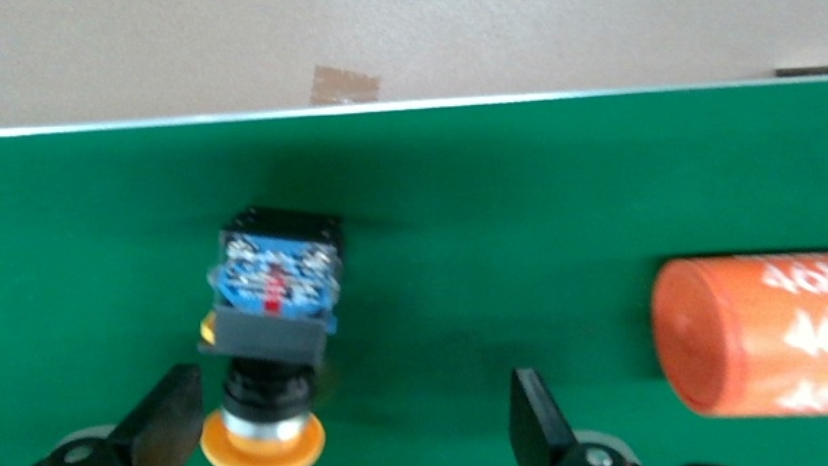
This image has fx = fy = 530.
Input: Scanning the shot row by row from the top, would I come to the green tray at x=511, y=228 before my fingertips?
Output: Yes
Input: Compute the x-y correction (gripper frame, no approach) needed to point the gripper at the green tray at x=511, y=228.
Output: Right: 49 mm, up: 46 mm
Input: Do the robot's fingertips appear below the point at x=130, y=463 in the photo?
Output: No
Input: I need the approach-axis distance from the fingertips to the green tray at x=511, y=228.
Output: 13 mm
